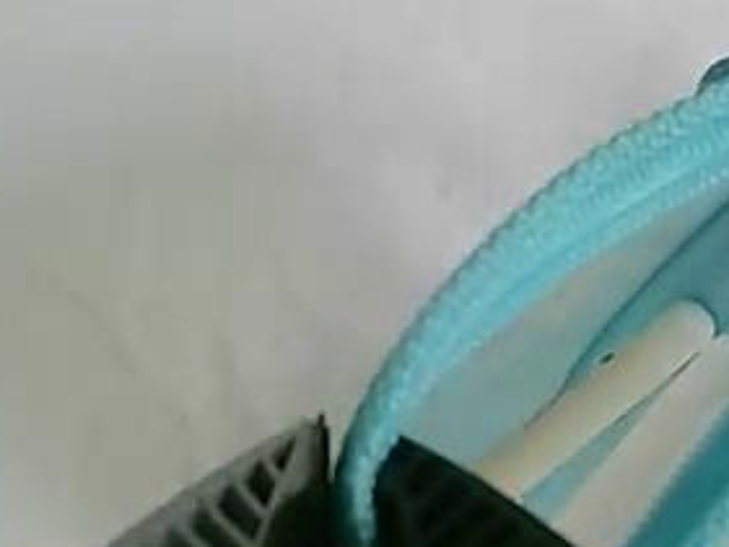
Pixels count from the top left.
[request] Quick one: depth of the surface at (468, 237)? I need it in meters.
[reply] 0.357 metres.
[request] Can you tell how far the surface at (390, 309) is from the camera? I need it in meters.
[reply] 0.350 metres.
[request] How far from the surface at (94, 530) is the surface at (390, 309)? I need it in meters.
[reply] 0.103 metres.
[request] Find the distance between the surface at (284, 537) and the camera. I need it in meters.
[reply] 0.122 metres.
